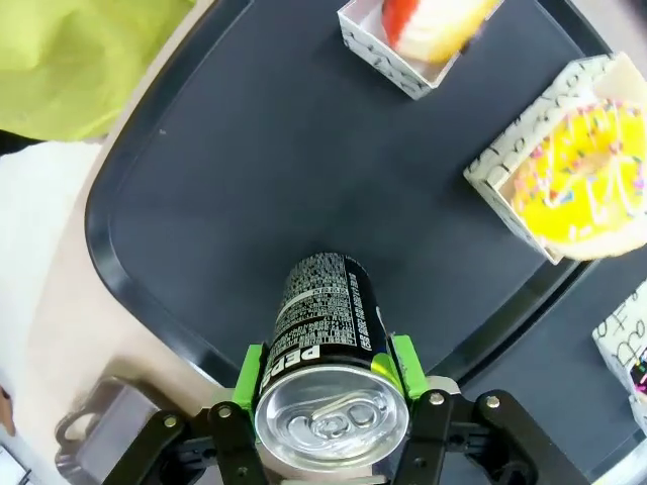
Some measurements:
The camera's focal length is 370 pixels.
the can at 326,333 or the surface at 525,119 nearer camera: The can at 326,333
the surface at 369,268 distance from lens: 215 millimeters
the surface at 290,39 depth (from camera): 178 millimeters
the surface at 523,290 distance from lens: 211 millimeters
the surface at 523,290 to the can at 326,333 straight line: 152 millimeters
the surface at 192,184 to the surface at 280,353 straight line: 127 millimeters
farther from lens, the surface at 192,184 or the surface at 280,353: The surface at 192,184
